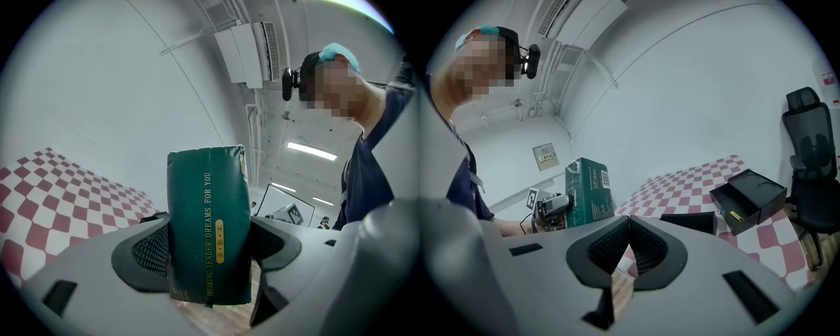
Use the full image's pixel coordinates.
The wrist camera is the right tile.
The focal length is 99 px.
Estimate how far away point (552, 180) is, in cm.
182.1
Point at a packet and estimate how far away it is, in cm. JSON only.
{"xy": [590, 192], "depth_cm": 19.3}
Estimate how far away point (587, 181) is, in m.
0.20
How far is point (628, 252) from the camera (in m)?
0.36
